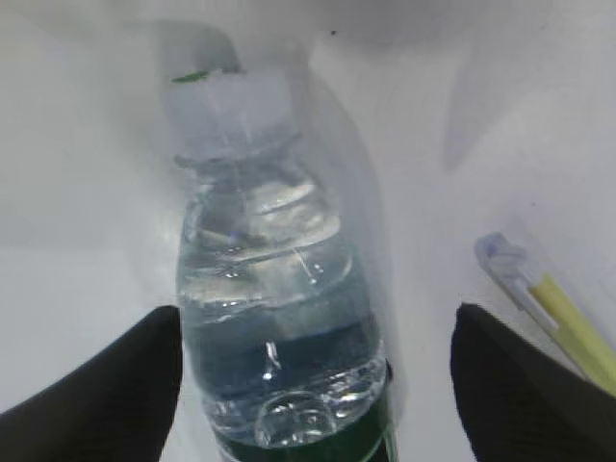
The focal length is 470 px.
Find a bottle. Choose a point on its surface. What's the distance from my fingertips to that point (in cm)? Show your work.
Where the fingertips would meet: at (317, 339), depth ~ 12.0 cm
Bottle: at (274, 250), depth ~ 14.9 cm
Ahead = object depth - fingertip depth = 14.9 - 12.0 = 2.9 cm
Right of the fingertips ~ -1.3 cm
Down from the fingertips ~ -2.1 cm
Straight-line distance = sqrt(ahead**2 + right**2 + down**2) = sqrt(2.9**2 + (-1.3)**2 + (-2.1)**2) = 3.8 cm
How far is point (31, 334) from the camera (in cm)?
17.6
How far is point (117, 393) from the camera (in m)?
0.084
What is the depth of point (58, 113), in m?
0.146
